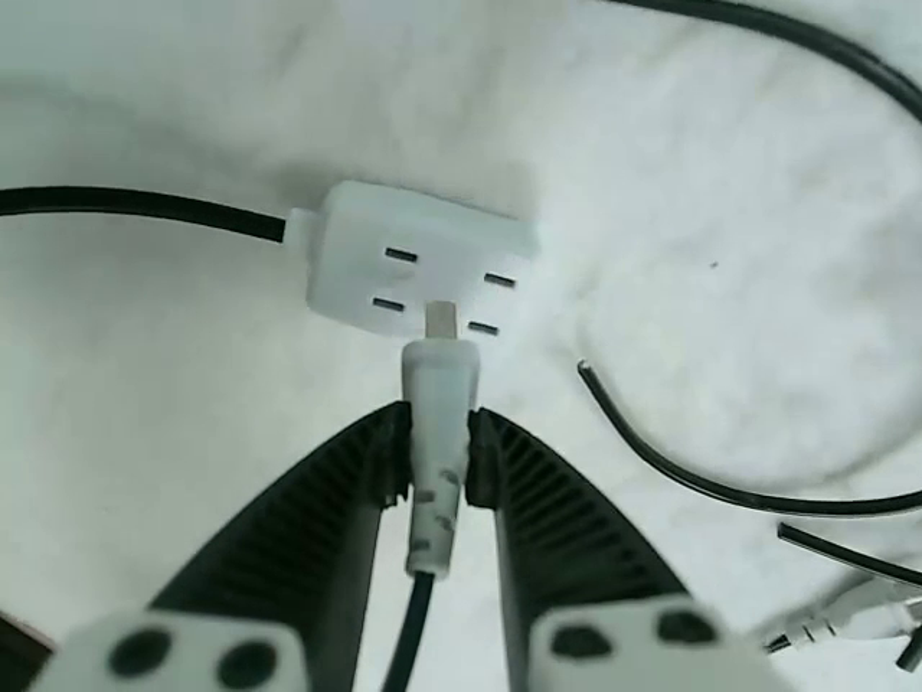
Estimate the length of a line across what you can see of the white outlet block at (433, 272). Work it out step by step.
True size ≈ 6.3 cm
Edge pixels: (285, 231), (522, 297)
Apparent size = sqrt((522 - 285)^2 + (297 - 231)^2) = 246 px
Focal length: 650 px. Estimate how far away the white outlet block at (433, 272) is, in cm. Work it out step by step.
Distance = focal length * true size / apparent size = 650 * 6.3 / 246 = 16.6 cm
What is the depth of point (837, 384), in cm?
18.4
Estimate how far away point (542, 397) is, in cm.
18.9
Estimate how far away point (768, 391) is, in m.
0.186
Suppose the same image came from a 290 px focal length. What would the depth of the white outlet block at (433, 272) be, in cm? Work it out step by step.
Distance = focal length * true size / apparent size = 290 * 6.3 / 246 = 7.4 cm
